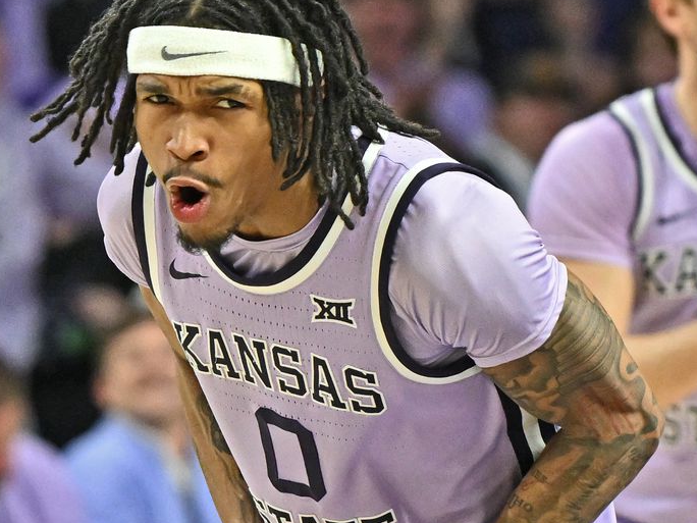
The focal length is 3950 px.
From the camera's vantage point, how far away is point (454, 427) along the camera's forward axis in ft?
21.3

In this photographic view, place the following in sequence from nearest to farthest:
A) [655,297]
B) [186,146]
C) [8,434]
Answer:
1. [186,146]
2. [655,297]
3. [8,434]

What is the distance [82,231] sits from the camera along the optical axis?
16140 millimetres

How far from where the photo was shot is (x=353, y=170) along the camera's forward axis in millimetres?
6257

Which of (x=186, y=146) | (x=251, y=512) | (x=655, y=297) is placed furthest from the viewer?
(x=655, y=297)

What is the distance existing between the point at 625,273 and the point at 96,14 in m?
8.13

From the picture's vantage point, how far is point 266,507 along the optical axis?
22.6 ft

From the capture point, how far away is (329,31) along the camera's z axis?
630cm

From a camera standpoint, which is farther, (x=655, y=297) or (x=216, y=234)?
(x=655, y=297)

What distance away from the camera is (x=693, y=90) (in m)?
8.92

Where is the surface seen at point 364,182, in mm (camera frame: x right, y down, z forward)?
(25, -125, 6280)

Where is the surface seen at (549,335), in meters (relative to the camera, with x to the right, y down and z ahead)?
(0.32, 0.12, 6.22)

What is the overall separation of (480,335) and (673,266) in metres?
2.62

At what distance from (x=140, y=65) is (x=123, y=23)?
0.79ft

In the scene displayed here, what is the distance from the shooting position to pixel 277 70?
20.1 feet

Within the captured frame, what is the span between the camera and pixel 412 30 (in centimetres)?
1919

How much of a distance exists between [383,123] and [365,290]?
427 mm

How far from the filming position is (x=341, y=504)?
260 inches

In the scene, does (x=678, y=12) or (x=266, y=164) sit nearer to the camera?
(x=266, y=164)

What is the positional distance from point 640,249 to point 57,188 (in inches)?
309

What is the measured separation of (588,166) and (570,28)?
37.3ft

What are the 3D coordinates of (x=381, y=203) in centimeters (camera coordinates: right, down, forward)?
(5, -9, 629)

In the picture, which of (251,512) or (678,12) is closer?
(251,512)
